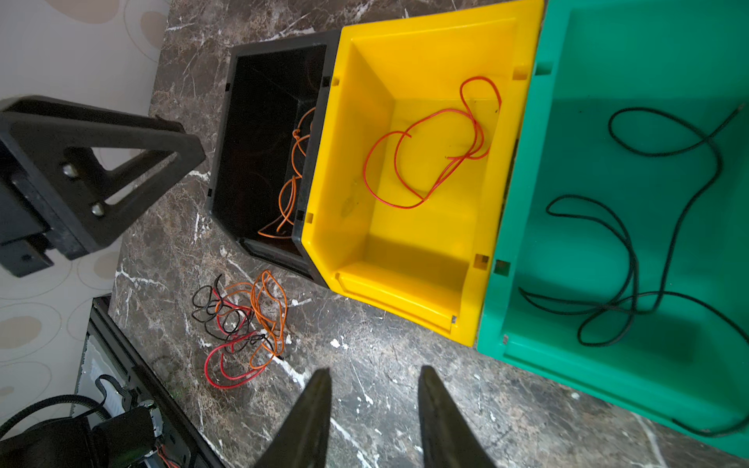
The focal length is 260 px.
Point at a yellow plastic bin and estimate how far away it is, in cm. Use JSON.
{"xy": [407, 260], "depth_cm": 22.7}
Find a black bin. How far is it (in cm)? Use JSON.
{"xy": [279, 72], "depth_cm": 23.9}
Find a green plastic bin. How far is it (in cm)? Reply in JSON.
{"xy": [661, 54], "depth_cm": 12.7}
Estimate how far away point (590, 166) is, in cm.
17.1
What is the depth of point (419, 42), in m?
0.160
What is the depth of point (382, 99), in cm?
21.9
